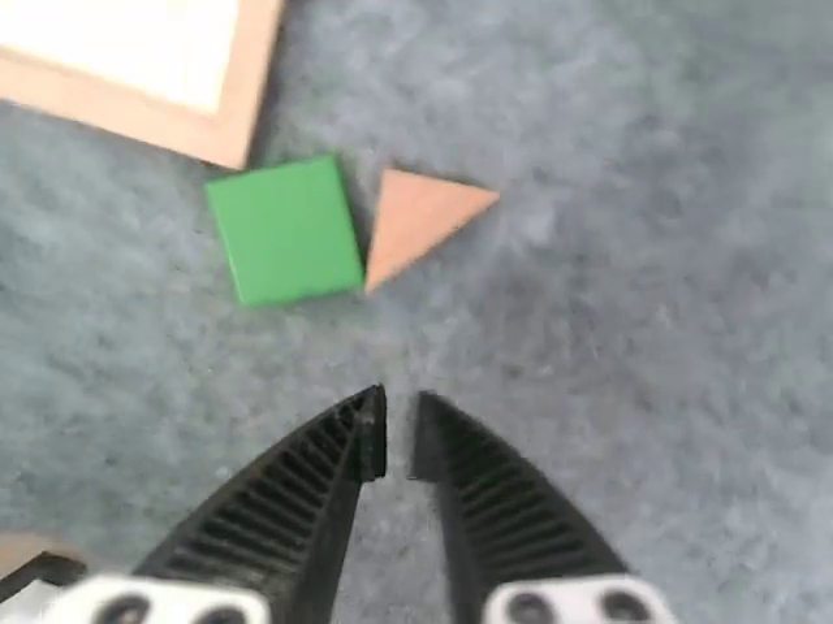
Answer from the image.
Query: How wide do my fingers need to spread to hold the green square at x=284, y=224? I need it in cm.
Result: I'd say 3.4 cm.
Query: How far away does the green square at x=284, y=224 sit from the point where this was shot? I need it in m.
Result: I'd estimate 0.159 m.
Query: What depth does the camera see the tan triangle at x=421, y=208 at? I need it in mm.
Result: It's 163 mm away.
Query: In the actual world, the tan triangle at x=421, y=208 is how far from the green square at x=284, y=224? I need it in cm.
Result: I'd say 3.8 cm.
